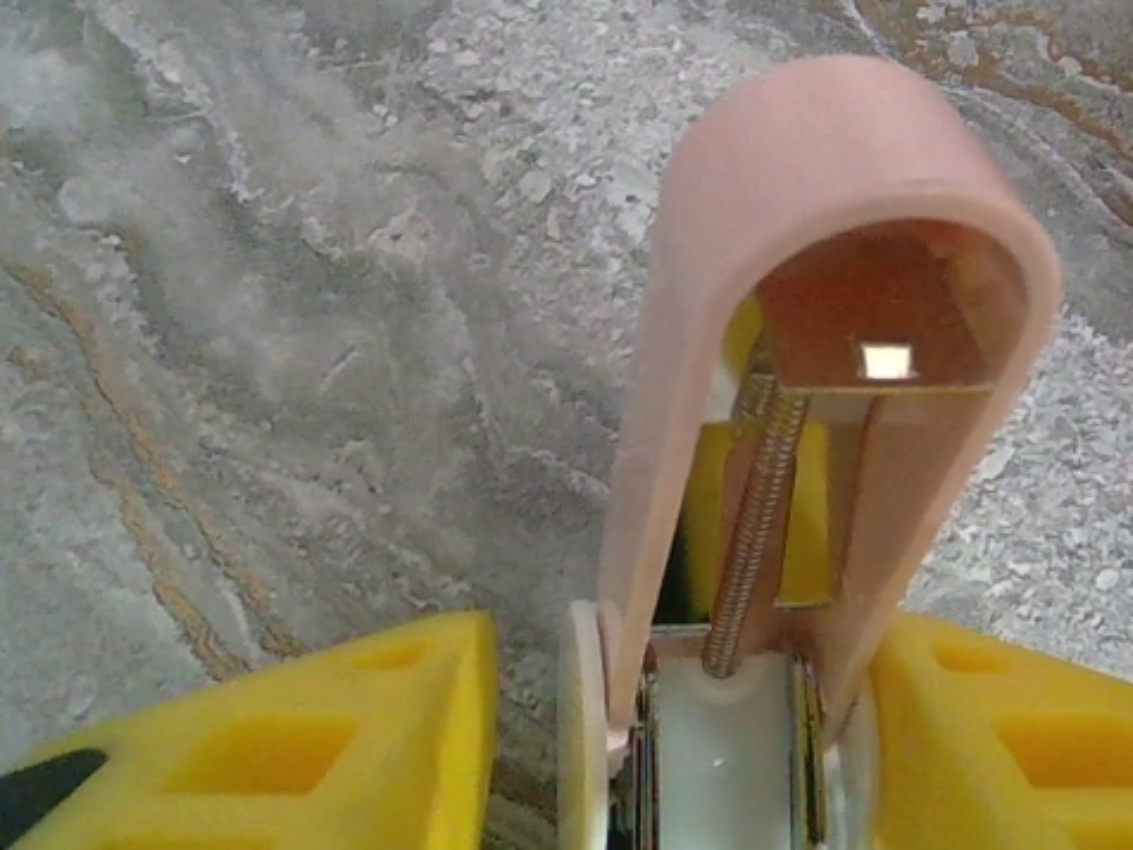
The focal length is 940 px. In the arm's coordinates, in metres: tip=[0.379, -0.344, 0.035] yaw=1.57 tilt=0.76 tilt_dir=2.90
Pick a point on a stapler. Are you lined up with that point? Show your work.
Stapler: pixel (843, 196)
Spot straight below the gripper: (677, 664)
Gap right in the image ≈ -0.004 m
Gap up in the image ≈ 0.026 m
Image right, in the arm's axes = (cos(yaw), sin(yaw)) = (cos(1.57), sin(1.57)) = (0.001, 1.000)
Image up, in the arm's axes = (-sin(yaw), cos(yaw)) = (-1.000, 0.001)
Move = gap right × image right + gap up × image up = -0.004 × (0.001, 1.000) + 0.026 × (-1.000, 0.001) = (-0.026, -0.004) m
Goal = tip + move = (0.379, -0.344) + (-0.026, -0.004) = (0.353, -0.348) m
Distance to move = √((-0.026)² + (-0.004)²) = 0.026 m
Lined up (within 0.02 m)? 0.026 ≥ 0.02, so no
